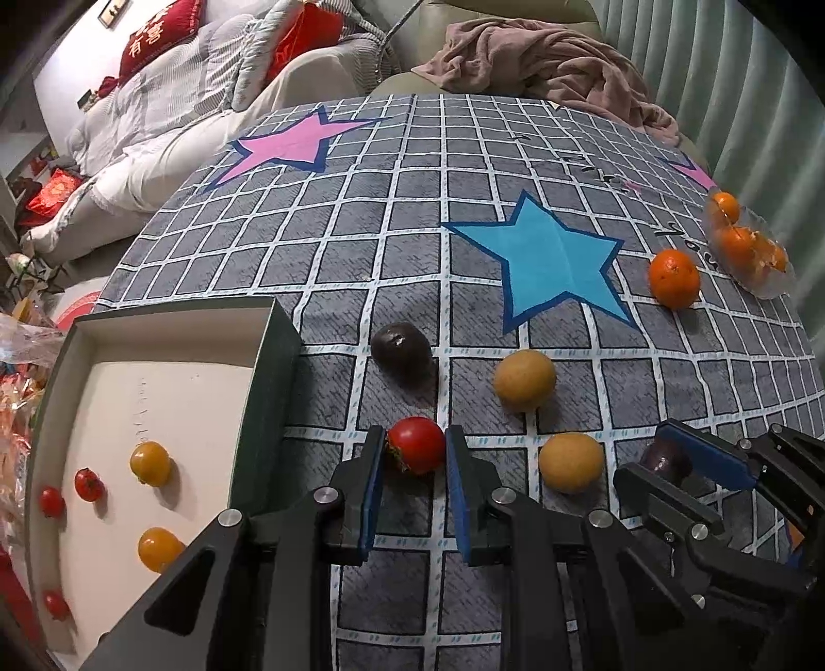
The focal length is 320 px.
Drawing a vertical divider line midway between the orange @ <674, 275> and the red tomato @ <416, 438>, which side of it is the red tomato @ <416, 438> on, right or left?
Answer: left
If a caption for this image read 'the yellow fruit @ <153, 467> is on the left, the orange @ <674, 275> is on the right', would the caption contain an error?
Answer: no
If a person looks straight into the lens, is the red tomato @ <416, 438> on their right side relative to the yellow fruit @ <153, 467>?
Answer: no
